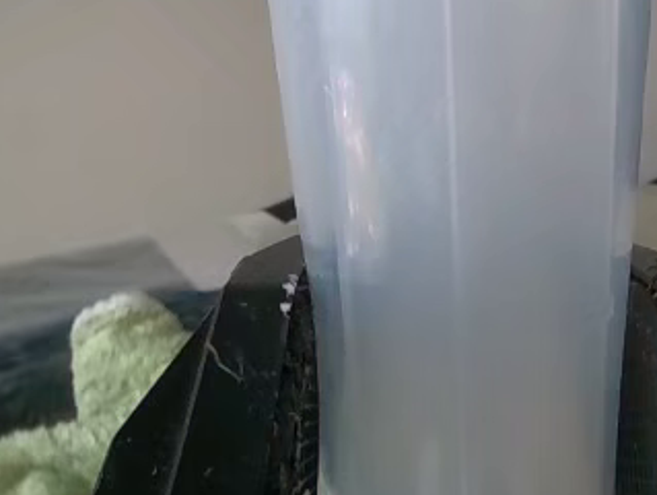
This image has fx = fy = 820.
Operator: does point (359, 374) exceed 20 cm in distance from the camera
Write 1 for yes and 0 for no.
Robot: 0
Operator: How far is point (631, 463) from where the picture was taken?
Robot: 8.2 cm
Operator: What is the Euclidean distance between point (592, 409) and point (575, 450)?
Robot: 0.4 cm
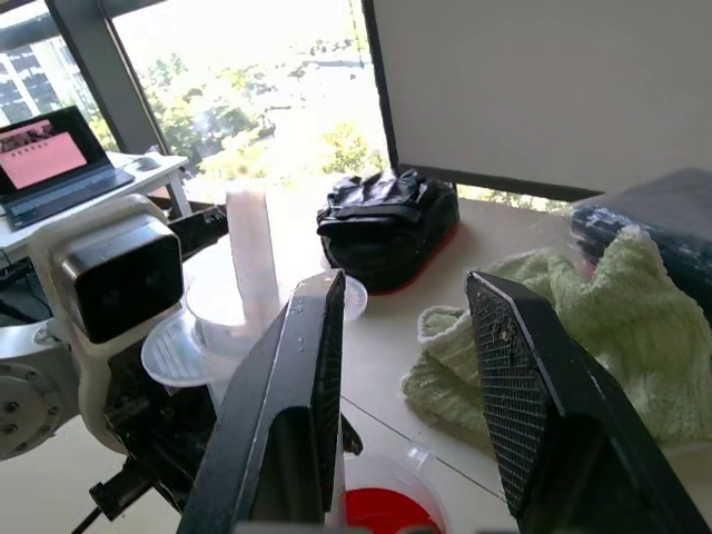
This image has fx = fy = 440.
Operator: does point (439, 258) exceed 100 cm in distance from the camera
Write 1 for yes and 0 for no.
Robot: 0
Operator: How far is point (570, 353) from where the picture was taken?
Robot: 6.9 cm
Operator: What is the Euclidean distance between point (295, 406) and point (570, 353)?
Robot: 4.3 cm
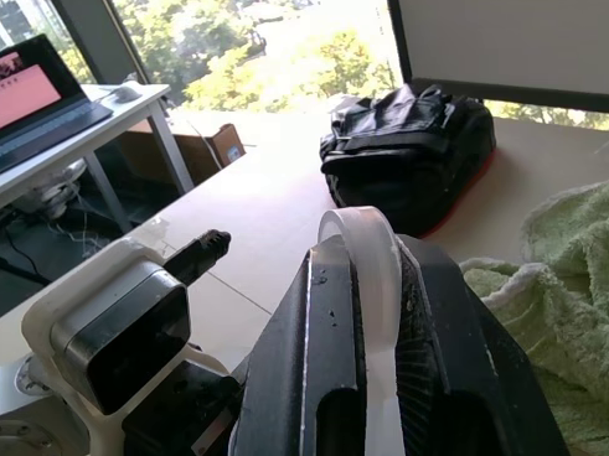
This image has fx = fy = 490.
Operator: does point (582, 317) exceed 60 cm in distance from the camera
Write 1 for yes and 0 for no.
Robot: 0
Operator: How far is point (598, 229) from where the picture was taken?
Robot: 33.2 cm
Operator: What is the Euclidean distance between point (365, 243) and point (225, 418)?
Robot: 13.3 cm
